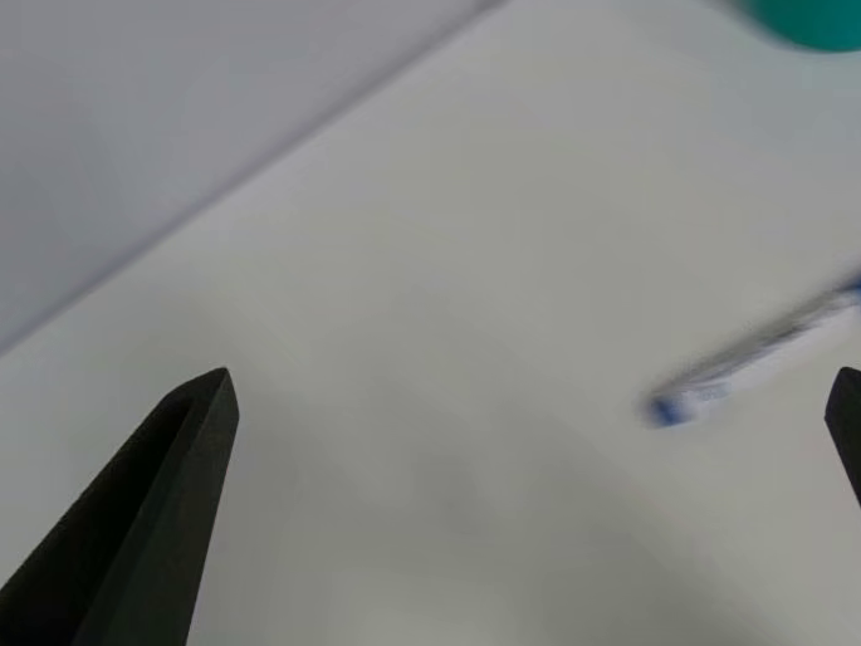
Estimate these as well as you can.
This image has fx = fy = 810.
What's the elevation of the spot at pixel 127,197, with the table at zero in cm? 4
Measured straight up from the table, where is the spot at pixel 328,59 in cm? 3
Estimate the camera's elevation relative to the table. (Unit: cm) 35
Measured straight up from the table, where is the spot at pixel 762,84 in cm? 0
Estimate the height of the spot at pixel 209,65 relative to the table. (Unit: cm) 7
